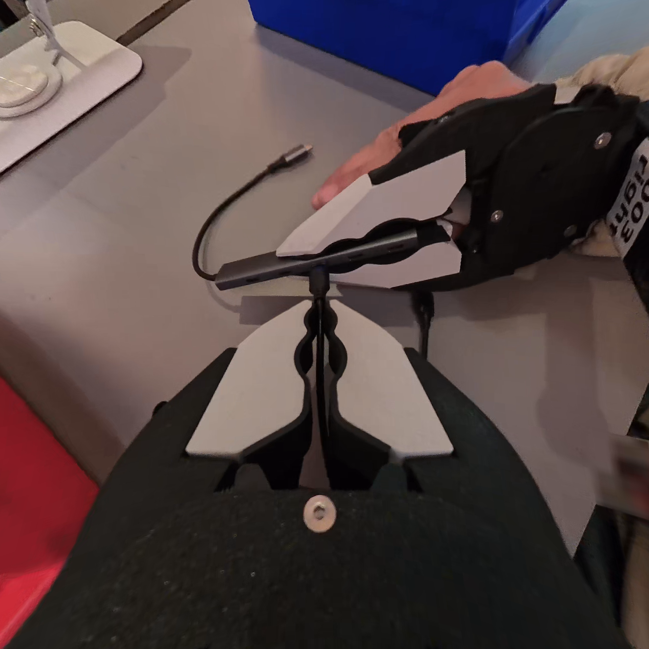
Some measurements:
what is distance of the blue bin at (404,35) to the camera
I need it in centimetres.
23.0 centimetres
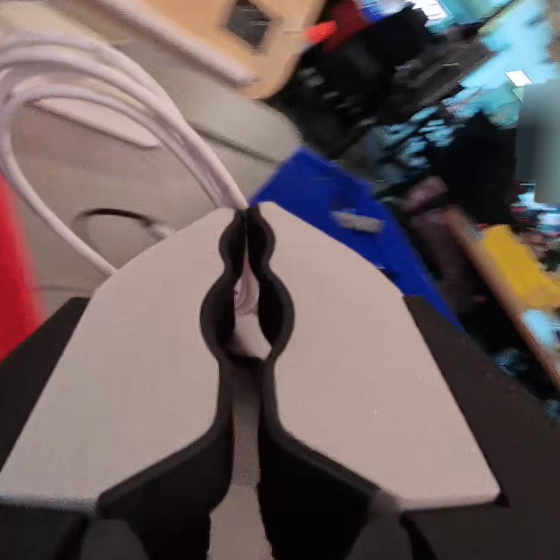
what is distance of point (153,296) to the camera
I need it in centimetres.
9.5 centimetres
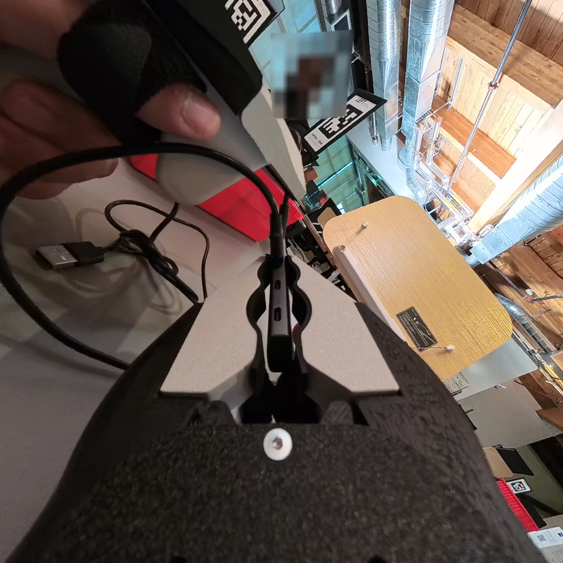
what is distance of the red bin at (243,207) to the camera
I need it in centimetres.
36.2 centimetres
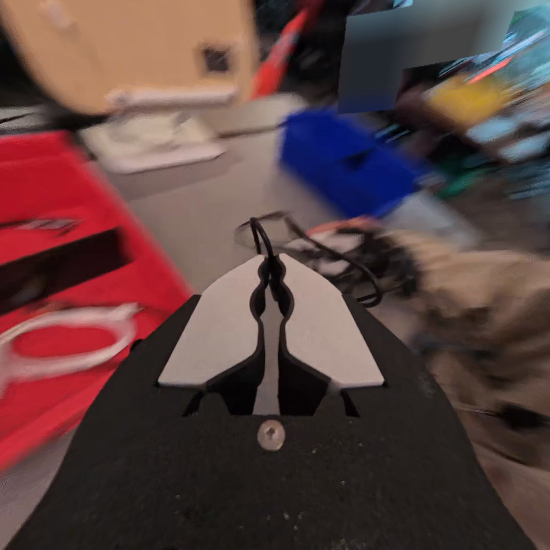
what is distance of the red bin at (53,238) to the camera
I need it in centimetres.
31.1 centimetres
